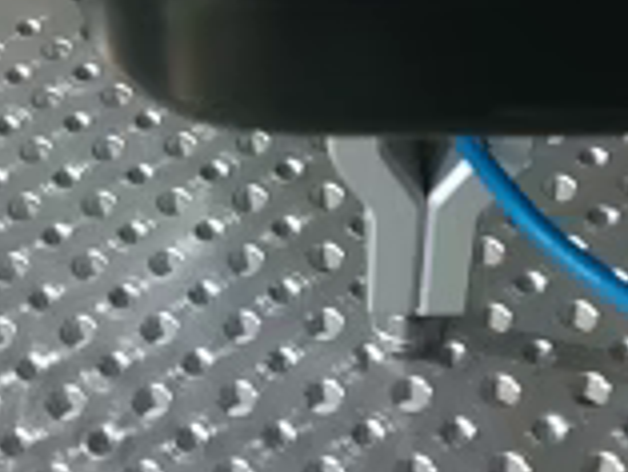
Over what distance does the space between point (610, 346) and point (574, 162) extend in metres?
0.057

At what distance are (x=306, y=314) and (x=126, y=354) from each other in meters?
0.044

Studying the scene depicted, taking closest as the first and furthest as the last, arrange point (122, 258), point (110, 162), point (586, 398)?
point (586, 398), point (122, 258), point (110, 162)

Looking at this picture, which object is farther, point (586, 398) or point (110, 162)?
point (110, 162)

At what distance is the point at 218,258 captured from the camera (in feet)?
1.007

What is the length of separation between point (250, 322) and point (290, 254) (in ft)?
0.070

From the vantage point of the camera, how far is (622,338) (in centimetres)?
28.3

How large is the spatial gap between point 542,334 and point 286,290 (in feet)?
0.209

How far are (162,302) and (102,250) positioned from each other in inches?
0.95

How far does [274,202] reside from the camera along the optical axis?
1.041ft

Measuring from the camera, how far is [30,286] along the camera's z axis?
1.005 feet

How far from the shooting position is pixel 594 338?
0.930ft

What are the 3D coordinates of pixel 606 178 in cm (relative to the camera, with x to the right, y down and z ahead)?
(7.5, -1.5, 31.2)

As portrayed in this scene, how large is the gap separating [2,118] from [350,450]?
14.6 cm

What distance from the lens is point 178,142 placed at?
1.101 feet

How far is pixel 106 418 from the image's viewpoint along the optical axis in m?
0.281

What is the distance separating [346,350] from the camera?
28.7cm

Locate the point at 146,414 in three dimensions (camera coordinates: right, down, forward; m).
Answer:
(-0.039, 0.042, 0.285)

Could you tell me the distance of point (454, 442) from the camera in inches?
10.76

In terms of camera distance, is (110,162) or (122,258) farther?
(110,162)

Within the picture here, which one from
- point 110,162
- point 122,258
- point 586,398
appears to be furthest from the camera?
point 110,162

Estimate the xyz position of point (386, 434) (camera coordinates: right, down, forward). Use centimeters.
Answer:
(1.6, 4.5, 27.5)
